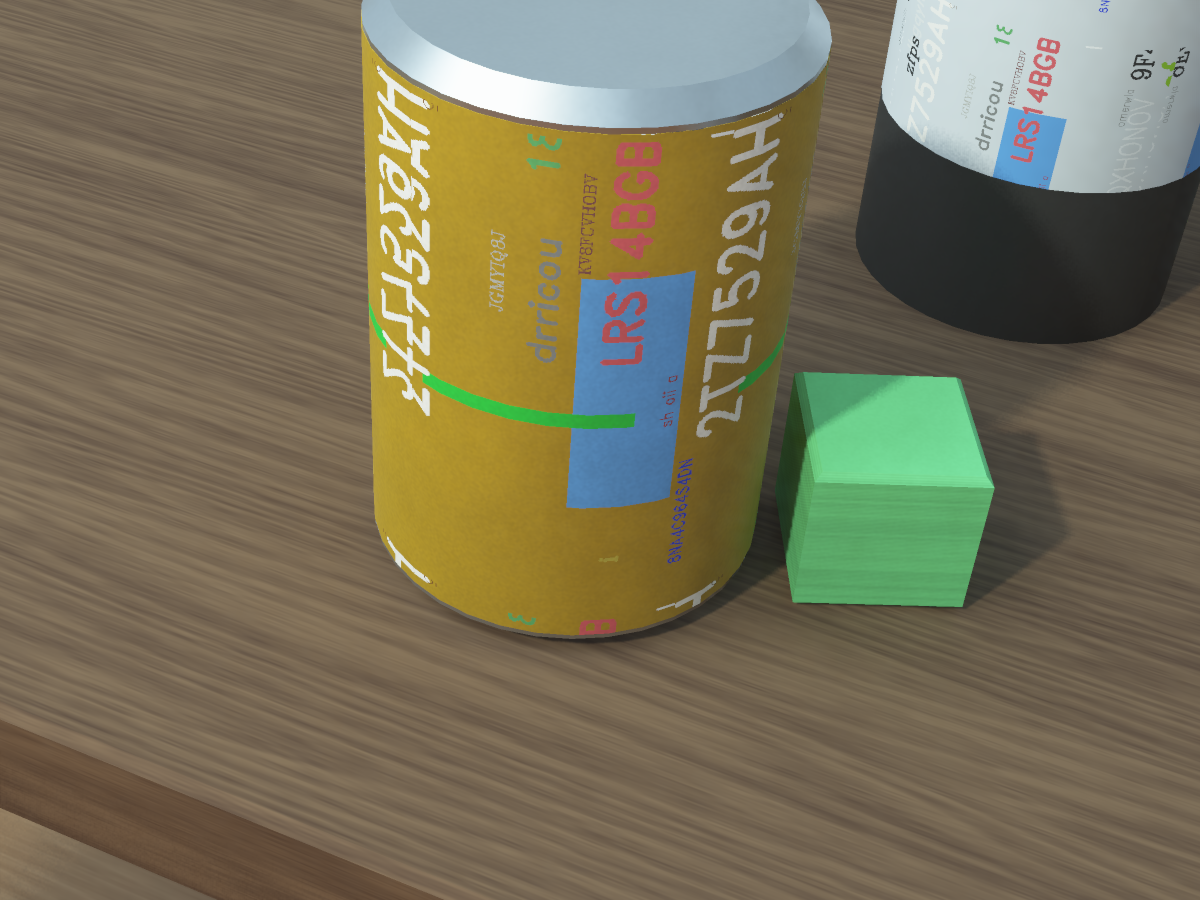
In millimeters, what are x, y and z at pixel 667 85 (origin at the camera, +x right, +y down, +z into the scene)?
(10, -52, 244)

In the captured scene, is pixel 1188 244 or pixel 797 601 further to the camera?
pixel 1188 244

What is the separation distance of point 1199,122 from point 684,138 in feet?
0.563

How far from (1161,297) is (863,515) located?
14.2 cm

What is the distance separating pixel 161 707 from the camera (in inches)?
11.53

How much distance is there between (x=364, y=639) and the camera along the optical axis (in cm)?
30.8

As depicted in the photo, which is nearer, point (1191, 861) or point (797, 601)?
point (1191, 861)

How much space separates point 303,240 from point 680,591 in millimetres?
152

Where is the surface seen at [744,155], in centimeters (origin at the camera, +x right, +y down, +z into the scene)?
(2.1, -4.3, 25.3)

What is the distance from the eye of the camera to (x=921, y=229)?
391mm

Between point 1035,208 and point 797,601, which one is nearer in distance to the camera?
point 797,601

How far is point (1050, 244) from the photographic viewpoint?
0.378 metres

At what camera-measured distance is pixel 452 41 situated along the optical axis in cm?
25.1

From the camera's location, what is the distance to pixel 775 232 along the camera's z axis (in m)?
0.270

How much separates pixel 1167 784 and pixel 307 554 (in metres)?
0.160

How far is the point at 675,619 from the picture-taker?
317mm

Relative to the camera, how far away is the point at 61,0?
501 millimetres
